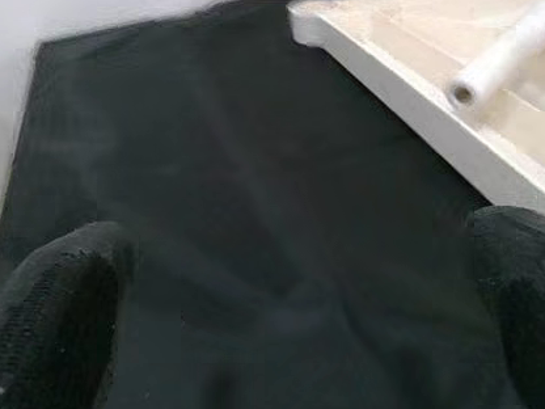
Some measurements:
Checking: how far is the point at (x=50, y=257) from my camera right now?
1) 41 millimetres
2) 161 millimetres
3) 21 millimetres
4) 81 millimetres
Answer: 4
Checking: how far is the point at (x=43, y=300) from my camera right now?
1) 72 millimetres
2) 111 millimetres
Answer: 1
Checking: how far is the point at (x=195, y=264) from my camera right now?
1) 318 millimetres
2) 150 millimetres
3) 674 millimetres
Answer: 1
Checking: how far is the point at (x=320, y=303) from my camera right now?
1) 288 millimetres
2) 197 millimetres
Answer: 1
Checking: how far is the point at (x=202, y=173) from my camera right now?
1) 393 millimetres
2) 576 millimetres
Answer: 1
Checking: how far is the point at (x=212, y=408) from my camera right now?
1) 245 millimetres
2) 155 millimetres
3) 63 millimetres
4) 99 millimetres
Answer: 1
